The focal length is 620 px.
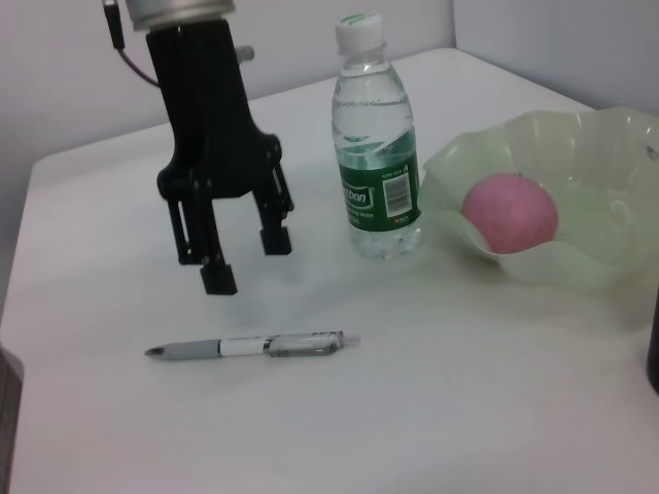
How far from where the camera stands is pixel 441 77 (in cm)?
80.8

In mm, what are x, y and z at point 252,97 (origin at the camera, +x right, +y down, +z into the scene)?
(-118, -214, 880)

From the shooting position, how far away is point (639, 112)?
0.497 metres

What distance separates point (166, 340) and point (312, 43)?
54.7 cm

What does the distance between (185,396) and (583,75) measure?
0.532m

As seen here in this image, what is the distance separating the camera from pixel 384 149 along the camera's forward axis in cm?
43.9

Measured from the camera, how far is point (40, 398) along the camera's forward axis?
422 mm

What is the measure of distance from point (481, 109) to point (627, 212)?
0.265 metres

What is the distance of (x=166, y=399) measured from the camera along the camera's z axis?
400mm

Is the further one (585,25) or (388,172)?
(585,25)

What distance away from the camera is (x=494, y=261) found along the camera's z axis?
0.464 meters

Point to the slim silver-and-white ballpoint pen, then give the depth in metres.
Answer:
(252, 347), 0.418 metres

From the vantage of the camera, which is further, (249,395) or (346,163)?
(346,163)

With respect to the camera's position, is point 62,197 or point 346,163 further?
point 62,197

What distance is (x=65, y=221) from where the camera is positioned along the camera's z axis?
0.637 m

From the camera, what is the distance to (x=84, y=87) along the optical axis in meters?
0.783

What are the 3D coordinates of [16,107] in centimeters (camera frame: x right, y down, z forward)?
(-39.0, -17.3, 76.8)

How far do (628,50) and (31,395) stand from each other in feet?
1.940
